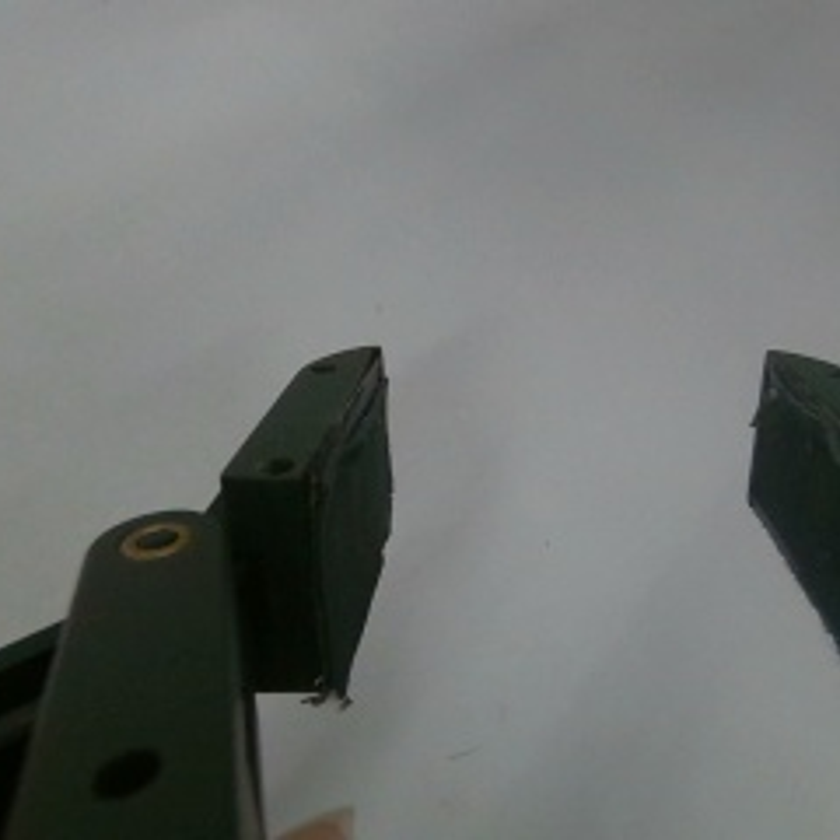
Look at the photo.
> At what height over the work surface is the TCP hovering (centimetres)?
About 6.4 cm.
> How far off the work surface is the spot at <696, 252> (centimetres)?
About 0.0 cm.
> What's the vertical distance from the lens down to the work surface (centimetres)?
About 15.4 cm.
